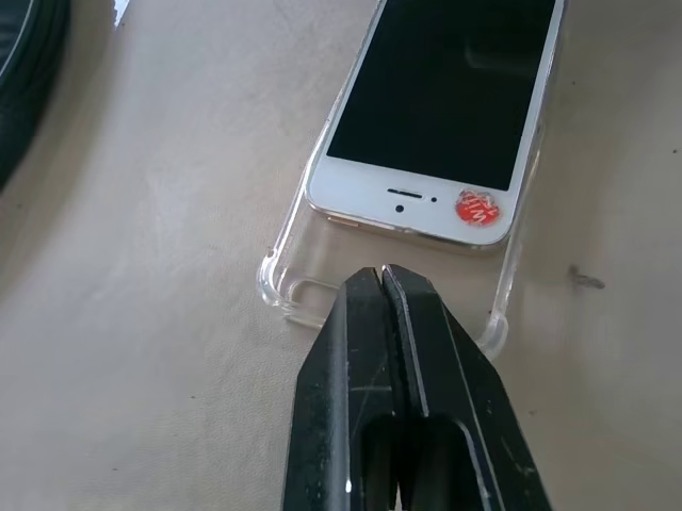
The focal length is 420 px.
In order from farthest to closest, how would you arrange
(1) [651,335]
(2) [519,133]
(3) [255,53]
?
(3) [255,53], (2) [519,133], (1) [651,335]

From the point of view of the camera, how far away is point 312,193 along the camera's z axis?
0.404 feet

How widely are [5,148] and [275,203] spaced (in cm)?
10.4

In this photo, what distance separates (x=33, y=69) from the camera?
0.514 feet

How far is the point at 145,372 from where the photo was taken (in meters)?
0.111

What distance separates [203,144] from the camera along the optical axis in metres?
0.143

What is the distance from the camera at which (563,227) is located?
0.343 feet

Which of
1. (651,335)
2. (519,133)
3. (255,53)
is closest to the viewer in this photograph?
(651,335)

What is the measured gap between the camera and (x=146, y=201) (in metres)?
0.137

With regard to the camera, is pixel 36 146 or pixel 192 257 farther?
pixel 36 146

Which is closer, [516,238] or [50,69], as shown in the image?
[516,238]

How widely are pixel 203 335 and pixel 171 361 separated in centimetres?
1.1

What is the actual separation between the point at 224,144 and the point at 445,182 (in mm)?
75

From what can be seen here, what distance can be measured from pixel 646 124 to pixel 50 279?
0.179 m

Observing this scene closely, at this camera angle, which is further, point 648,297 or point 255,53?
point 255,53

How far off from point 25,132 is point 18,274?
56mm

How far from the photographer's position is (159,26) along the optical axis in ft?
0.583

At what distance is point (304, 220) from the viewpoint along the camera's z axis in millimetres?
122

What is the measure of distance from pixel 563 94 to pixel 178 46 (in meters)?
0.144

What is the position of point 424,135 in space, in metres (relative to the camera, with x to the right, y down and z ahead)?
(0.024, -0.035, 0.121)

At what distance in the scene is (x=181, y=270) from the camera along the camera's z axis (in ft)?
0.402

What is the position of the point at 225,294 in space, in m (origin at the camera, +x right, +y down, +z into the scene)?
(-0.032, 0.010, 0.117)

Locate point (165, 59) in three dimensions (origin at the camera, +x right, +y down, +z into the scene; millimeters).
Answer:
(-70, -80, 167)
